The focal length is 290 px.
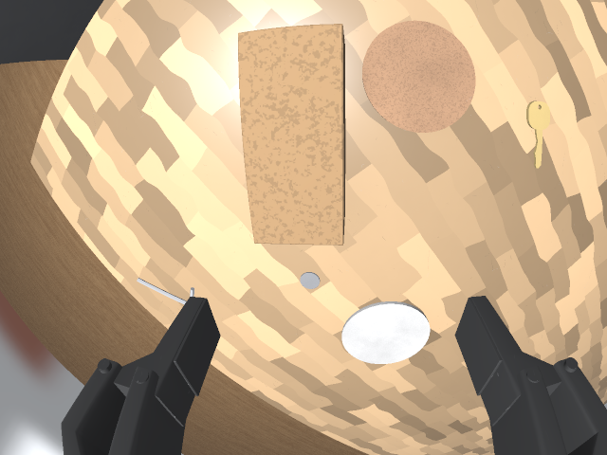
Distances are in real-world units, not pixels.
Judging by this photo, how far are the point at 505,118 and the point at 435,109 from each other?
0.063 m

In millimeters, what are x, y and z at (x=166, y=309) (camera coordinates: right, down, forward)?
(-170, 99, 317)

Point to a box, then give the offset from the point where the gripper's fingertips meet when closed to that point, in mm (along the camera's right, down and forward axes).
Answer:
[294, 132], offset (-17, -85, 56)

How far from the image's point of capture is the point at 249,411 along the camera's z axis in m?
2.019

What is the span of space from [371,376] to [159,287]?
0.903 feet

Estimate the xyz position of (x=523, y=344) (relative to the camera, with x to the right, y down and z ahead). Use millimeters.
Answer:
(274, 152, 267)

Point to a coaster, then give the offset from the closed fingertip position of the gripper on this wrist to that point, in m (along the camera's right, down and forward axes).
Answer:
(418, 76), offset (0.068, -0.141, 0.078)

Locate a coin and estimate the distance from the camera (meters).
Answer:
(309,280), 0.261 meters

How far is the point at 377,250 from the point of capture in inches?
9.46

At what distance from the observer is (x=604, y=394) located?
1.041 feet

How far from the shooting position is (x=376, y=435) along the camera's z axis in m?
0.392

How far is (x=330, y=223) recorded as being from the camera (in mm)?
170

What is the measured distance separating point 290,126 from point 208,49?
11.7 centimetres

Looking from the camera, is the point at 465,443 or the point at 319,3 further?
the point at 465,443

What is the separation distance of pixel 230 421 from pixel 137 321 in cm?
128.9

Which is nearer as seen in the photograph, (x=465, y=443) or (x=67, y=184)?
(x=67, y=184)

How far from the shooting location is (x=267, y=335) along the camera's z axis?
0.305 m

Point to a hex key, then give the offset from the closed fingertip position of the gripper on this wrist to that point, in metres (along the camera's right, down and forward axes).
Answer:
(166, 293), offset (-0.170, 0.042, 0.206)

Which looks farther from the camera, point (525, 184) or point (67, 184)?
point (67, 184)

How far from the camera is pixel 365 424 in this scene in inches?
14.74

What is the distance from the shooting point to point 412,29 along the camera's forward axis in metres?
0.158
